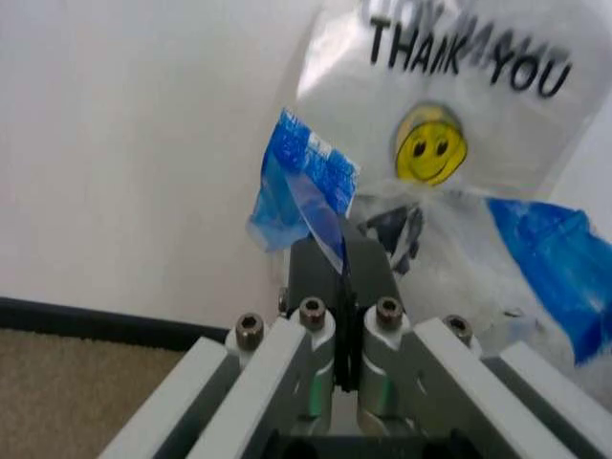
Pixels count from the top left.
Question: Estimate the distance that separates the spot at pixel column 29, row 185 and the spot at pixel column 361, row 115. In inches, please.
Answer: Roughly 16.1 inches in a straight line.

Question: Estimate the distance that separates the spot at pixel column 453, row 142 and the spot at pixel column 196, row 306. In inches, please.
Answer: Roughly 15.9 inches in a straight line.

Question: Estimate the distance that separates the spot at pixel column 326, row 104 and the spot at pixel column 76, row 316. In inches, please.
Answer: Roughly 18.0 inches in a straight line.

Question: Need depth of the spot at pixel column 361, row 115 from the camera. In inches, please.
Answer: 12.0 inches, roughly.

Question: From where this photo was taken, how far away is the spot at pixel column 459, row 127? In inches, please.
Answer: It's about 14.2 inches away.

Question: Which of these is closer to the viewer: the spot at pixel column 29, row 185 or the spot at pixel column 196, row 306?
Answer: The nearer one is the spot at pixel column 29, row 185.

